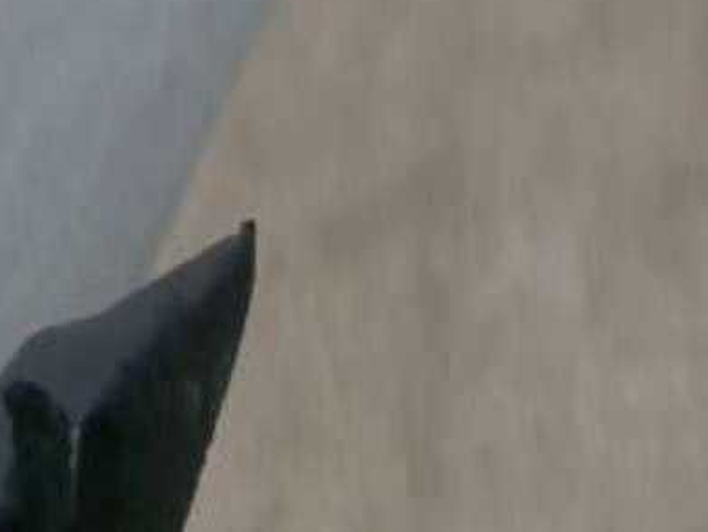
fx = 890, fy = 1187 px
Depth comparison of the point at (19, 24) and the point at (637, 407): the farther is the point at (19, 24).
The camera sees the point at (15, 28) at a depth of 150.6 centimetres.
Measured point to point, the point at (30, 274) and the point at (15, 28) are 59.3 centimetres apart.
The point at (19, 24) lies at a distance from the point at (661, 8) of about 99.5 centimetres.
